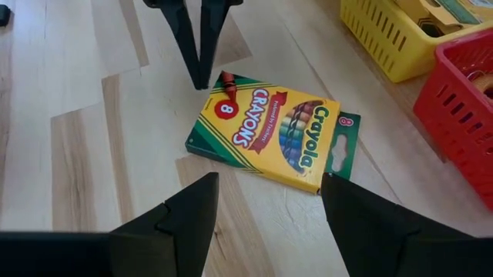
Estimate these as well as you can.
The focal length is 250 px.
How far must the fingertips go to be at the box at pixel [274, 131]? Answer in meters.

roughly 0.074 metres

